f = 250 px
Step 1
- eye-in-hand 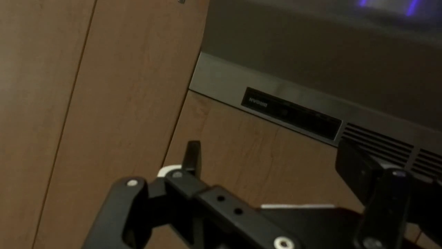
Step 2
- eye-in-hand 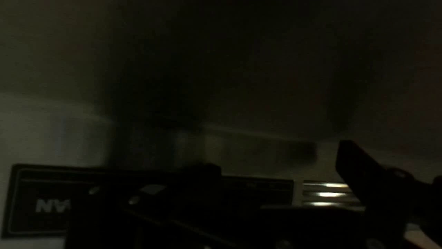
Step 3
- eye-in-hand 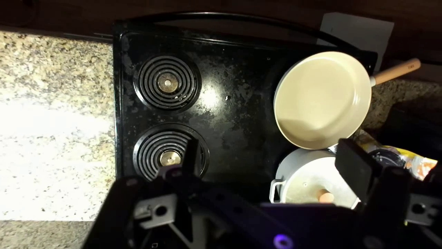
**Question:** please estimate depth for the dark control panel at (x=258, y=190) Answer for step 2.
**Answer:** 0.144 m

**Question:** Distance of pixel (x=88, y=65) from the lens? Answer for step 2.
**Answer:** 0.088 m

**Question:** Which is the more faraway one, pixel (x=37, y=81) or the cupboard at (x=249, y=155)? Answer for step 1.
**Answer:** pixel (x=37, y=81)

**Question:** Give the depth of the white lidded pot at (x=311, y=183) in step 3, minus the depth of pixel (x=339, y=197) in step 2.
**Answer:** 0.572 m

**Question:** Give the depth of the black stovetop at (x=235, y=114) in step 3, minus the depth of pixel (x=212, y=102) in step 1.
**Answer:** 0.349 m

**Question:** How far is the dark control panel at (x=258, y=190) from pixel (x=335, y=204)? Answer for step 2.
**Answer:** 0.062 m

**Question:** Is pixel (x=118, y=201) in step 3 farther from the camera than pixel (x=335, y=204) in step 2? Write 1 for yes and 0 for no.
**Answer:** 0

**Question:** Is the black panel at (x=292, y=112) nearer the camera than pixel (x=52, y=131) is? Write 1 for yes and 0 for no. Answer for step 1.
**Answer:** 1

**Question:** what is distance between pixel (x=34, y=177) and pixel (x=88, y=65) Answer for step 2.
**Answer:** 0.053 m

